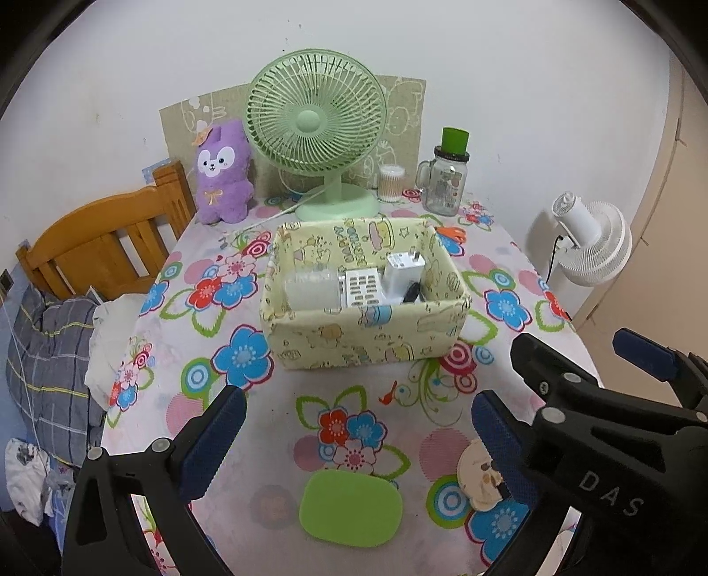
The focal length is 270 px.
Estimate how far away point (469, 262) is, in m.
0.43
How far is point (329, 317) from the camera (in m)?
0.23
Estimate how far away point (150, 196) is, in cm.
48.2
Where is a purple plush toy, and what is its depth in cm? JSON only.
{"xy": [223, 174], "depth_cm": 44.7}
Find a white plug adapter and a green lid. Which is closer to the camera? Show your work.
White plug adapter: at (403, 270), depth ≈ 32.7 cm
Green lid: at (455, 140), depth ≈ 41.6 cm
Depths: 32.7 < 41.6
Answer: white plug adapter
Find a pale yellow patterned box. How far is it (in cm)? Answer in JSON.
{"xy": [367, 337], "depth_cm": 25.4}
